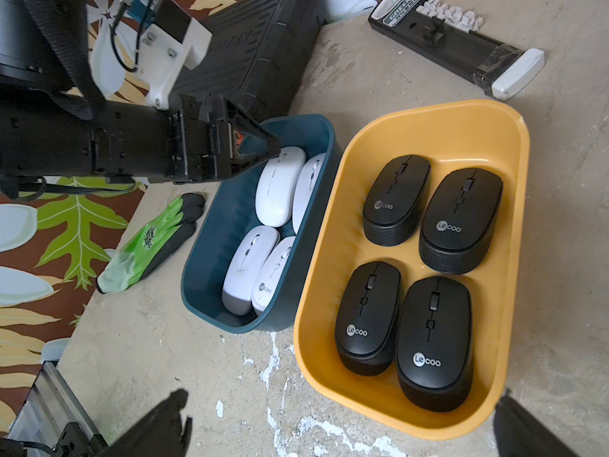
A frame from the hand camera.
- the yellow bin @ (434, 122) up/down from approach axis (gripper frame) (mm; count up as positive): 46
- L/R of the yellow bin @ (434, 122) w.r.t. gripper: right
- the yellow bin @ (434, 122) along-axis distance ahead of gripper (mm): 247
